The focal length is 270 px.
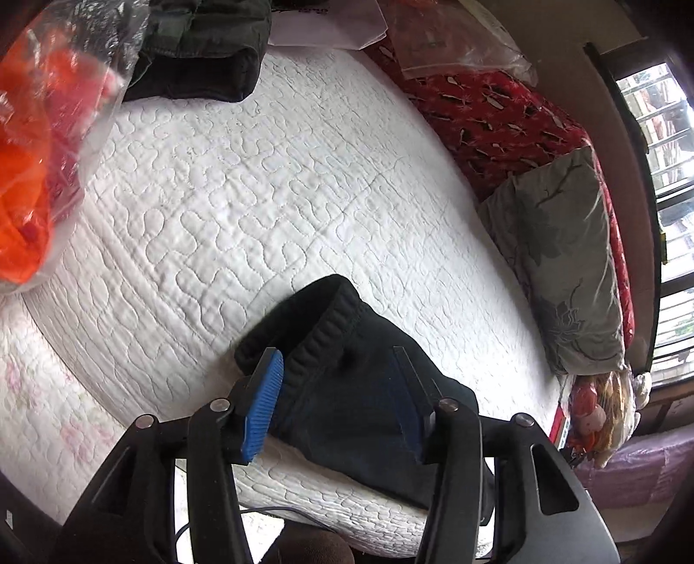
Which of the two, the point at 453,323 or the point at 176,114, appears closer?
the point at 176,114

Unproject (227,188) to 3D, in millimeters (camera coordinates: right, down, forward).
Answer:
(-86, -78, 193)

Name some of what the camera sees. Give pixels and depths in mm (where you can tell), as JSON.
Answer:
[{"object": "ribbed elastic waistband", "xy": [320, 329], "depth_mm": 166}, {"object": "grey floral pillow", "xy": [560, 265], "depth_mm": 392}, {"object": "bed", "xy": [268, 225], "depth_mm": 203}, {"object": "clear plastic bag", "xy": [39, 130]}]

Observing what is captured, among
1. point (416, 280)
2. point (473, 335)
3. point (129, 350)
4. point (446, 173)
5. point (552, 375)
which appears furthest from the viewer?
point (552, 375)

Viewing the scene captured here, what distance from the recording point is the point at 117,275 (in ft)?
0.476

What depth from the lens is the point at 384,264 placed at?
260 millimetres

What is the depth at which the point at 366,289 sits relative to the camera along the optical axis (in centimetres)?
23.9

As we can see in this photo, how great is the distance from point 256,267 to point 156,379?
0.380ft

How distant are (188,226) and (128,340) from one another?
9.6cm

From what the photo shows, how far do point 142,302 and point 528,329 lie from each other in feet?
2.156

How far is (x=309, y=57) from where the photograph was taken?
0.288m

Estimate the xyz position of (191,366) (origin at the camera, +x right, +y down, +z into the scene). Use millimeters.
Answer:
(-103, 59, 166)

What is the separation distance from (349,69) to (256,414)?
1.539 ft

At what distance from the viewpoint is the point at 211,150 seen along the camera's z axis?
0.632 feet

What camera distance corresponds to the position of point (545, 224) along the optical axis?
1.207 feet

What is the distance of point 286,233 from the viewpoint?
8.24 inches

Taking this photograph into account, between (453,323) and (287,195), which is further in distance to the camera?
(453,323)

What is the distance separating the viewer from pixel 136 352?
0.494 ft
